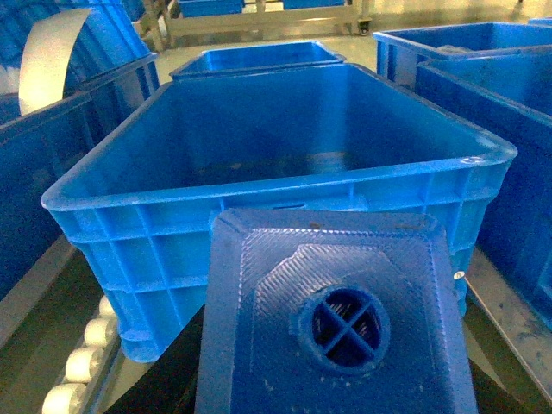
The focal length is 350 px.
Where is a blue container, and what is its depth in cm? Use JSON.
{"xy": [276, 185], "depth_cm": 21.0}
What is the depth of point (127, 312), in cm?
27.5
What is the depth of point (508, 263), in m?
0.34
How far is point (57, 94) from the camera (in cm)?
52.4
